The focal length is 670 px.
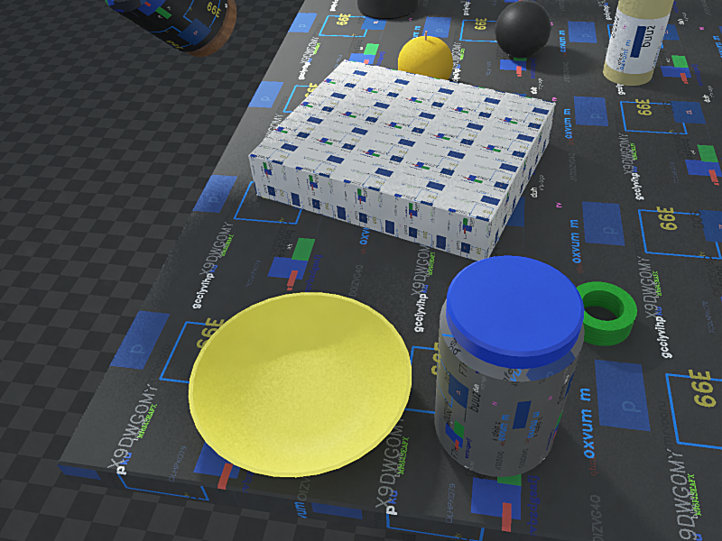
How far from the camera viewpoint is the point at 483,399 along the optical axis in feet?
1.27

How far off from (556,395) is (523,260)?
8.1 cm

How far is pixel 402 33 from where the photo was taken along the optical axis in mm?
901

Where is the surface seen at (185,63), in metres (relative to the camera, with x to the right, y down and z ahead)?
(-0.583, -0.688, 2.240)

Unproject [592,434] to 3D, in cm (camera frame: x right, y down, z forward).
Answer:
(16.1, 11.4, 47.0)

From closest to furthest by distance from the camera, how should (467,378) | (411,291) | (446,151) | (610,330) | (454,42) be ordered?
(467,378)
(610,330)
(411,291)
(446,151)
(454,42)

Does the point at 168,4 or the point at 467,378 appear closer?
the point at 467,378

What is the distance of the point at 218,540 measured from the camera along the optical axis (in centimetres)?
110.3

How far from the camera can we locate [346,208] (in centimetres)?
62.6

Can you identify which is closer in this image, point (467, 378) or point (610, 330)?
point (467, 378)

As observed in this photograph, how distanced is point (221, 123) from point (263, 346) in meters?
1.56

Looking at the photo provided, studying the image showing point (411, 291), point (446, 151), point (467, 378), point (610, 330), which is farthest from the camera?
point (446, 151)

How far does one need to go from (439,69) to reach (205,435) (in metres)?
0.49

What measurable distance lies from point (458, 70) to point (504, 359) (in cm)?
55.1

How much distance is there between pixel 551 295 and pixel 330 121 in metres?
0.36

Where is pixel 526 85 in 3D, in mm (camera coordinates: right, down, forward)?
(195, -219, 795)

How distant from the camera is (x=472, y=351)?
1.218 feet

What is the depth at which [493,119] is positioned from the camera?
66.1cm

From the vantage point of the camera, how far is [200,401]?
47.6cm

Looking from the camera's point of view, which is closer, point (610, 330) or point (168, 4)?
point (610, 330)

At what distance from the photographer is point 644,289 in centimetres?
56.1

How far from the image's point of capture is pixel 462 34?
891 mm

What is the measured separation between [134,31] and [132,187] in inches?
36.84
